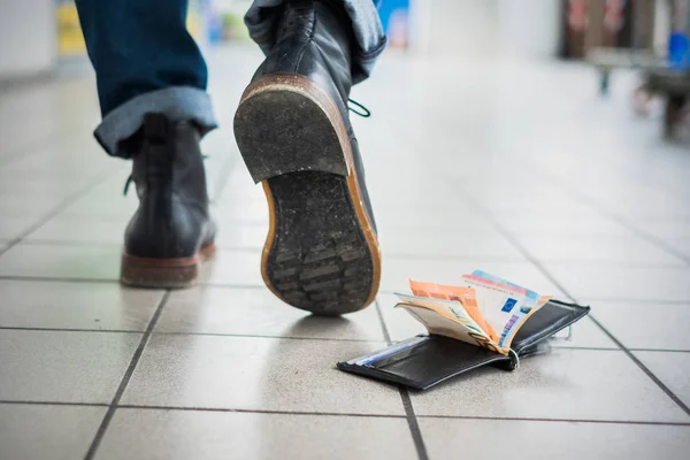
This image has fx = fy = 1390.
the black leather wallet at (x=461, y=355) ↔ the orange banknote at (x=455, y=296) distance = 5.2 cm
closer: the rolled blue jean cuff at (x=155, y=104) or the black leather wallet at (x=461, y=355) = The black leather wallet
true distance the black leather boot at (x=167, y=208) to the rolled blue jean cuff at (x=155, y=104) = 9.9 cm
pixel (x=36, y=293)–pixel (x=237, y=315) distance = 18.3 cm
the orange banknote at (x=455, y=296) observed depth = 109.6 cm
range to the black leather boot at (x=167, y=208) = 123.9 cm
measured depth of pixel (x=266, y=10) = 114.4 cm
